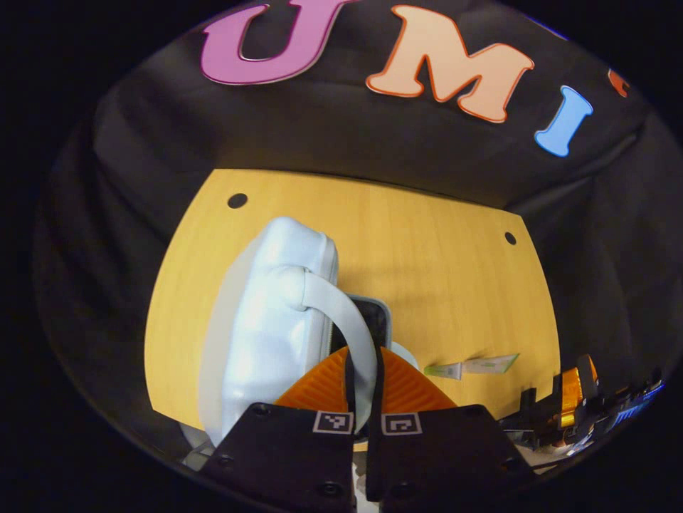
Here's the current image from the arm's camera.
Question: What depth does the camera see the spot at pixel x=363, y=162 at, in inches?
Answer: 22.4 in

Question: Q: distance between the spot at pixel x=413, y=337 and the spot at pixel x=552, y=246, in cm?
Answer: 70.9 cm

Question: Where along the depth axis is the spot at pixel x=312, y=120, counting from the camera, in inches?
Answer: 17.3 in

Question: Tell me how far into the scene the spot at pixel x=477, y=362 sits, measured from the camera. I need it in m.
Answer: 0.334 m

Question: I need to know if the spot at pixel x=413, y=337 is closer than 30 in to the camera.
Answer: Yes

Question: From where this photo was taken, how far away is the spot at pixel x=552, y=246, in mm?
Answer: 586 mm

